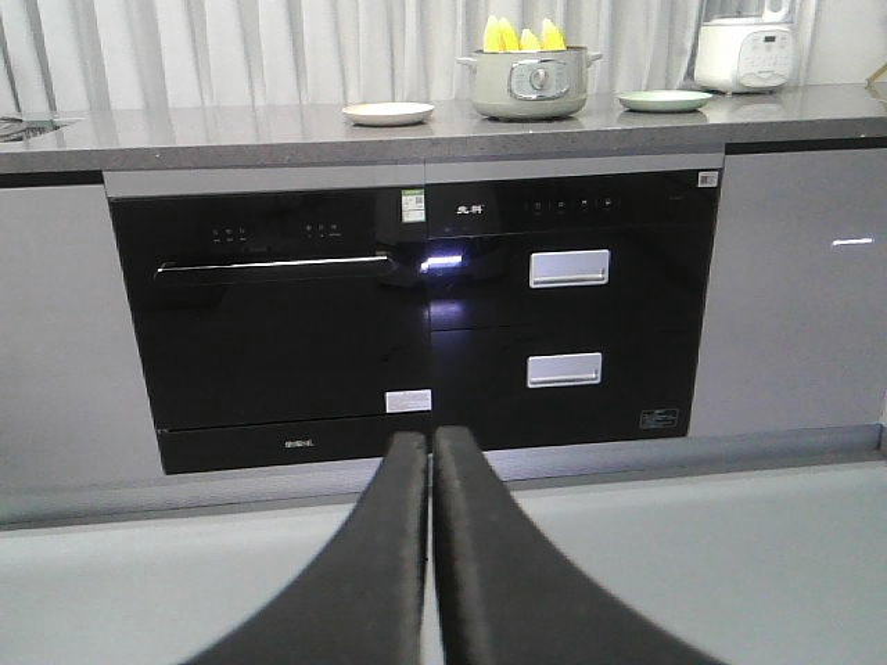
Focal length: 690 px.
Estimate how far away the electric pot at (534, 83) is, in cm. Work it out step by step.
True size ≈ 23.1 cm
Edge pixels: (473, 87), (586, 80)
Apparent size = √((586 - 473)² + (87 - 80)²) = 113 px
Distance = focal length · true size / apparent size = 690 · 23.1 / 113 = 141.1 cm
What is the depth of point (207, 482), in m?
1.540
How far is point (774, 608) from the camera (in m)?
1.316
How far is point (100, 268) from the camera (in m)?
1.317
